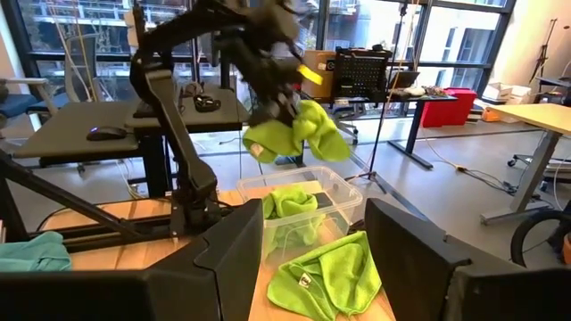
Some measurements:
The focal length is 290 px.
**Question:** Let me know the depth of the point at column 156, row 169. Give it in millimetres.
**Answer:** The z-distance from the camera to the point at column 156, row 169 is 1065 millimetres.

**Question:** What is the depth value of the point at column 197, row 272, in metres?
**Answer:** The distance between the lens and the point at column 197, row 272 is 0.057 metres.

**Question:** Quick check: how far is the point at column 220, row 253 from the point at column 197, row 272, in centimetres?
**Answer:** Measured in 3D, the distance from the point at column 220, row 253 to the point at column 197, row 272 is 0.8 centimetres.

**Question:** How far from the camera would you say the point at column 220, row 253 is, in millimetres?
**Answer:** From the viewpoint of this photo, the point at column 220, row 253 is 65 millimetres away.

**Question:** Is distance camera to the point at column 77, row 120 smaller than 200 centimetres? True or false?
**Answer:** True

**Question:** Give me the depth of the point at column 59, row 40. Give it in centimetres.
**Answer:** The estimated depth of the point at column 59, row 40 from the camera is 293.1 centimetres.

